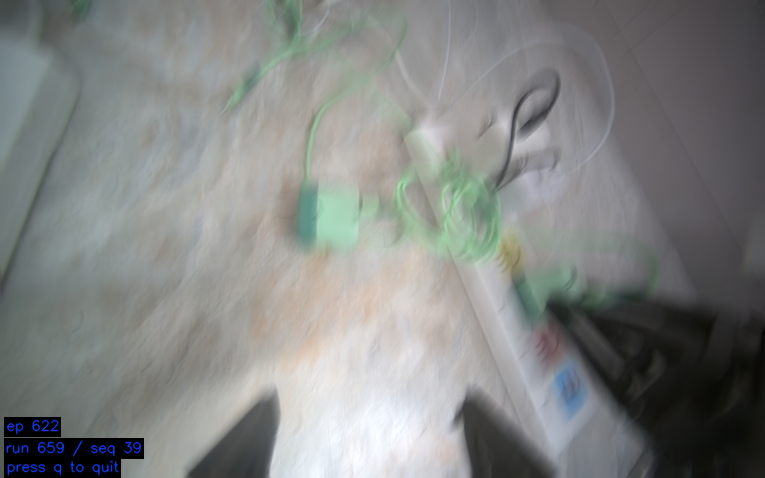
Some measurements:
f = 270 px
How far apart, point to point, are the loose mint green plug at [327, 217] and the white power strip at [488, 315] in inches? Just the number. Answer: 6.7
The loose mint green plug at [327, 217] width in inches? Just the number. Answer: 1.7
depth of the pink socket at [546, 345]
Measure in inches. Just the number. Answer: 10.3
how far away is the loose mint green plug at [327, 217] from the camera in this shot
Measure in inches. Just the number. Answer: 7.7
